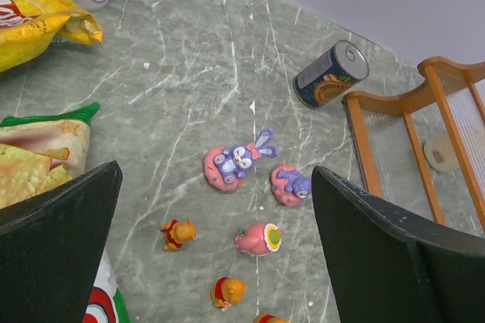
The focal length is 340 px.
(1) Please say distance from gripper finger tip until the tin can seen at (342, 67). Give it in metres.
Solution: ~0.432 m
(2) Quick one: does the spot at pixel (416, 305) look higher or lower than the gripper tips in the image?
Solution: lower
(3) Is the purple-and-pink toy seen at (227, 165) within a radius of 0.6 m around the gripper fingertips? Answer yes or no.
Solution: yes
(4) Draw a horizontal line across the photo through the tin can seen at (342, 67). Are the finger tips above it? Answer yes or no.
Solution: no
